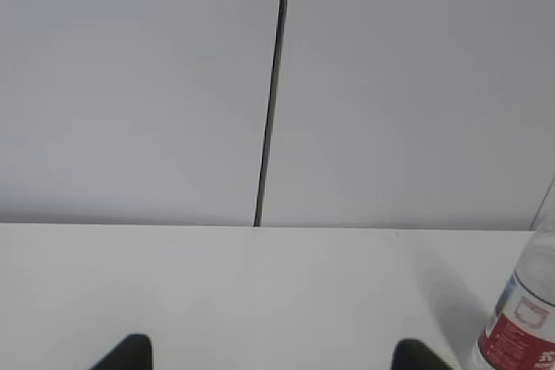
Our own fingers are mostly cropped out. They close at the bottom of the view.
Input: side-to-side offset of the bottle located at (x=543, y=306) from fingertips
Output: 0.208 m right.
Input: Depth reading at the bottle located at (x=543, y=306)?
Output: Approx. 0.390 m.
